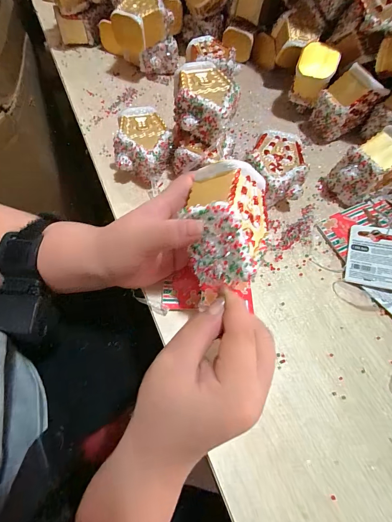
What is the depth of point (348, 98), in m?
0.34
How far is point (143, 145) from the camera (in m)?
0.31
